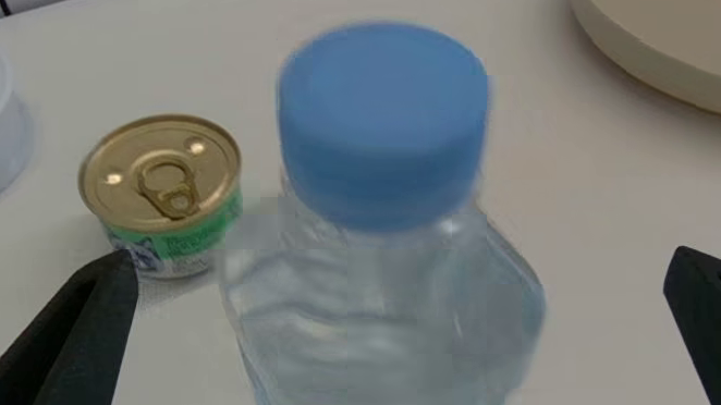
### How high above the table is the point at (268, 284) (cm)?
14.0 cm

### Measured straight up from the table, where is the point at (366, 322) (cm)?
14.0 cm

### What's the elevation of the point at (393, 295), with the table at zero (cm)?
14.5 cm

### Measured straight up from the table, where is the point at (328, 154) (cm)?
17.3 cm

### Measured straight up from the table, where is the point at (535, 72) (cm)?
0.0 cm

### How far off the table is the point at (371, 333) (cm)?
13.8 cm

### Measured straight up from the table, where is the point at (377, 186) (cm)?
16.9 cm

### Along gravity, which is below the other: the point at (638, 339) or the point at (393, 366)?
The point at (638, 339)

